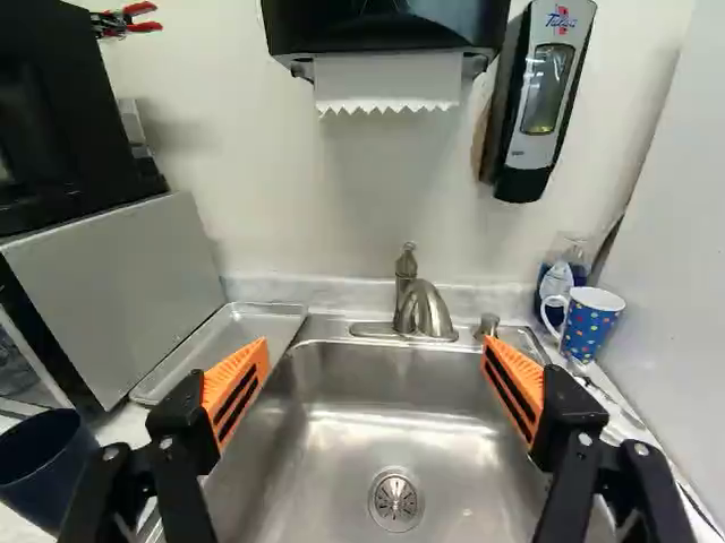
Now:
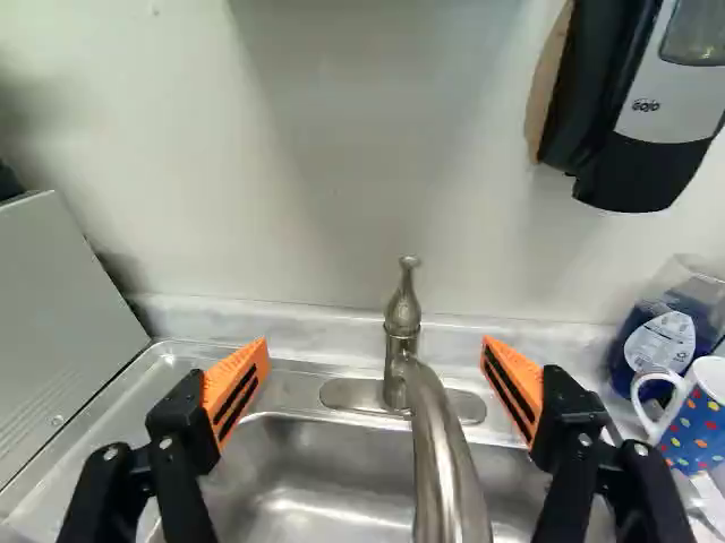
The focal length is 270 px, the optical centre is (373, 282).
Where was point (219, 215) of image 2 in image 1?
[288, 211]
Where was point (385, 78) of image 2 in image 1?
[397, 136]
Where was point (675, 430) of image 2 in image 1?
[567, 330]
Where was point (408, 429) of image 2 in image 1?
[411, 346]
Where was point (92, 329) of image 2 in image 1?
[198, 283]
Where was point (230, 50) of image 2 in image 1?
[313, 118]
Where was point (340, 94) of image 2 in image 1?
[372, 143]
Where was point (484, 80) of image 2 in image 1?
[448, 139]
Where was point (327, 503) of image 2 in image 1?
[352, 413]
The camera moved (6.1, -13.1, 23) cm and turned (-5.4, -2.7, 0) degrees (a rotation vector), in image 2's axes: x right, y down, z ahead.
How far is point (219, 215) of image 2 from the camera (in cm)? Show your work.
In image 1: (288, 211)
Lens distortion: small
Corrected for the turn = (288, 211) rotated by (5.4, 2.7, 0) degrees = (299, 184)
Parallax in x = 299 − 219 = 80 px
Pixels from centre = 299 − 373 = -74 px
Depth = (focal length × move right − pixels from centre × move ahead) / parallax = (270 × 6.1 − (-74) × 23) / 80 = (1647 − (-1702)) / 80 = 3349 / 80 = 41.9 cm
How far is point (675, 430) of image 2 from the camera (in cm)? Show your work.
In image 1: (567, 330)
Lens distortion: too large to triangulate
Depth by eye ≈ 30.9 cm
